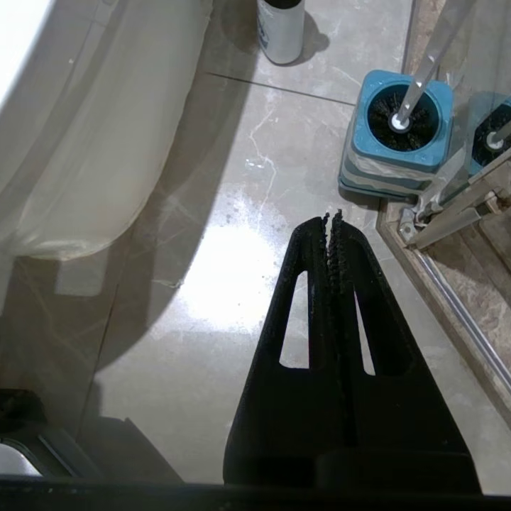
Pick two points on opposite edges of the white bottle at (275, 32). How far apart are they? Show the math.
True span ≈ 5.8 cm
Edge pixels: (258, 32), (303, 32)
Span in the image = 303 - 258 = 45 px
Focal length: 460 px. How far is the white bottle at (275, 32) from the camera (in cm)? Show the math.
Distance from the camera = focal length × true span / span in the image = 460 × 5.8 / 45 = 59.3 cm
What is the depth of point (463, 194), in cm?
42.0
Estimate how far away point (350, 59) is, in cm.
66.4
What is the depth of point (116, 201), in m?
0.55
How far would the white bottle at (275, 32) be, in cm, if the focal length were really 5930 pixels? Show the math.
Distance from the camera = focal length × true span / span in the image = 5930 × 5.8 / 45 = 764.3 cm
